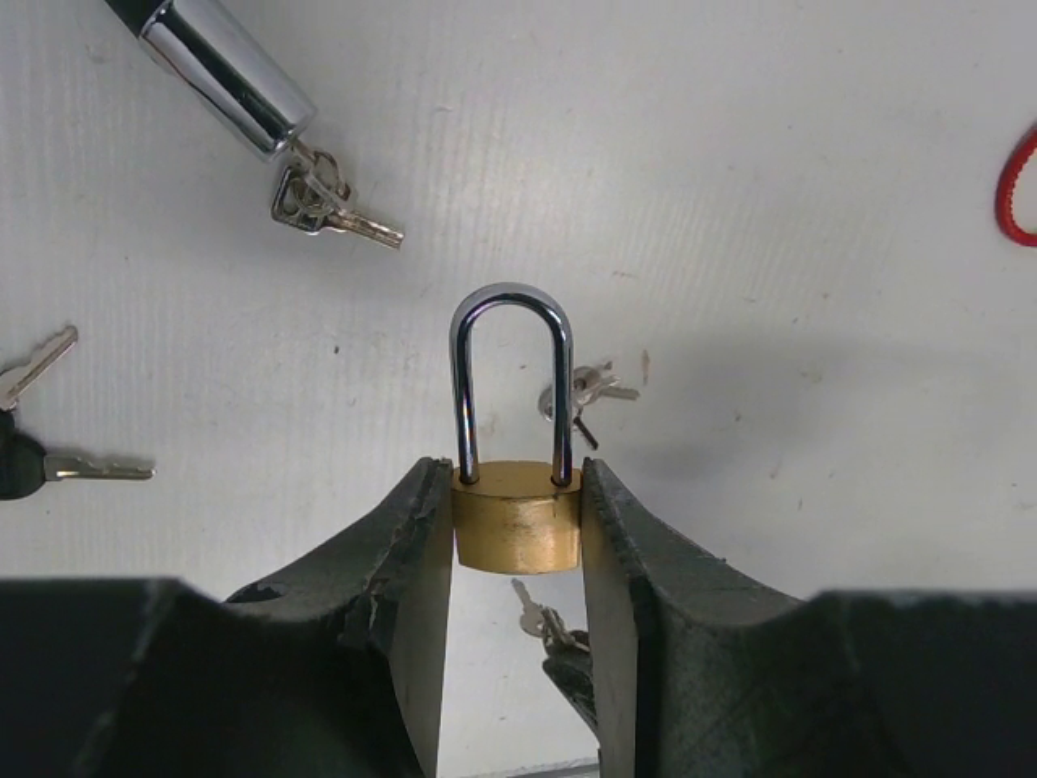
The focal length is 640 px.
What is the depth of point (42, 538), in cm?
21.2
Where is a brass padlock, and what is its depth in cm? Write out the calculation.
Position in the image: (516, 509)
Edge pixels: (458, 429), (571, 428)
Apparent span = sqrt((571 - 458)**2 + (429 - 428)**2) = 113 px
Actual span ~ 2.6 cm
Distance = focal length * actual span / apparent span = 640 * 2.6 / 113 = 14.7 cm
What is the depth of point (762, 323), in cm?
26.4
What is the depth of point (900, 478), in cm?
33.2
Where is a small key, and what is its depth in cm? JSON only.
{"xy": [26, 465], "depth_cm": 19.6}
